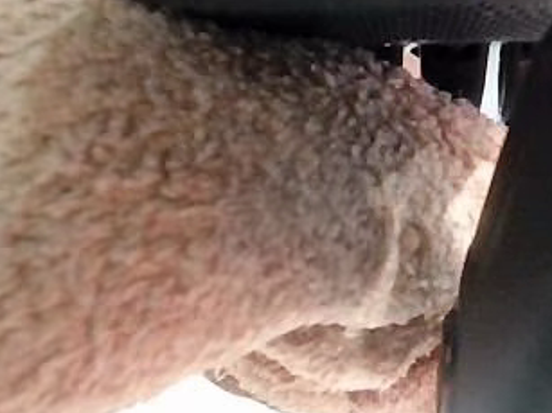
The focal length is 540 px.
range the surface at <351, 210> to the surface at <256, 26> ... 3 cm
distance between the surface at <497, 412> and the surface at <419, 212> ... 3 cm
distance between the surface at <405, 167> and the surface at <202, 333> ... 3 cm
depth to the surface at <256, 26> ... 7 cm
